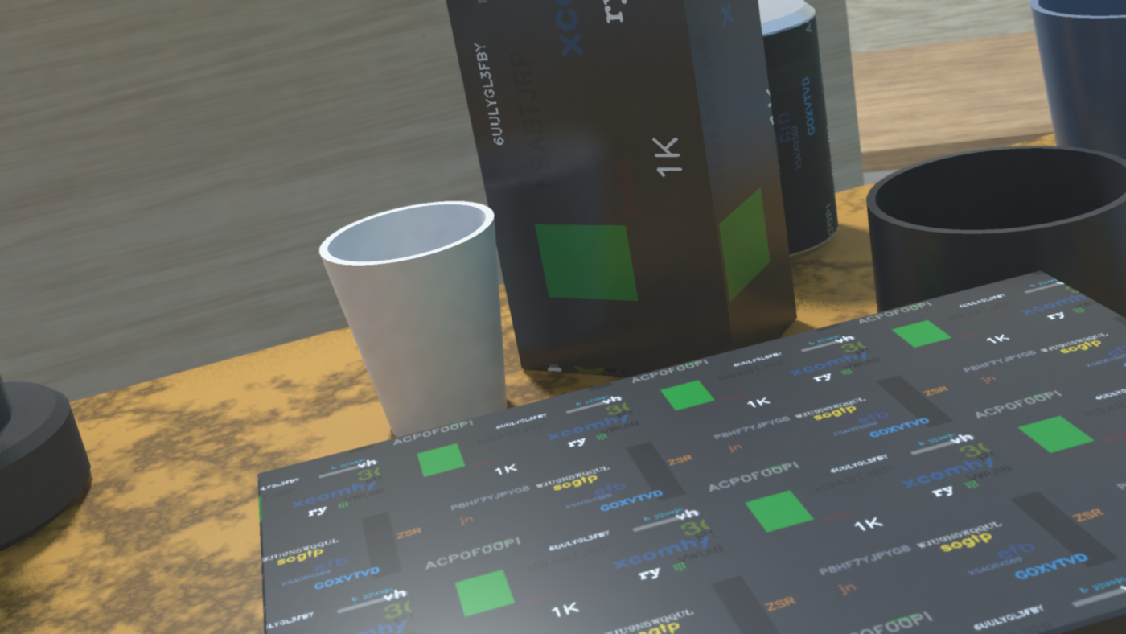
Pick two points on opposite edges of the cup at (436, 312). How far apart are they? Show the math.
Actual size ≈ 5.6 cm
Edges: (353, 334), (498, 296)
Size in pixels = sqrt((498 - 353)^2 + (334 - 296)^2) = 150 px
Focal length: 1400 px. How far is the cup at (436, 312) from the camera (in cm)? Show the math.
Depth = focal length * actual size / size in pixels = 1400 * 5.6 / 150 = 52.3 cm
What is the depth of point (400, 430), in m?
0.533
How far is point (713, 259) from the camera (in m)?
0.510
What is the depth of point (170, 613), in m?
0.448
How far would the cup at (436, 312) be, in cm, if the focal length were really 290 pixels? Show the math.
Depth = focal length * actual size / size in pixels = 290 * 5.6 / 150 = 10.8 cm
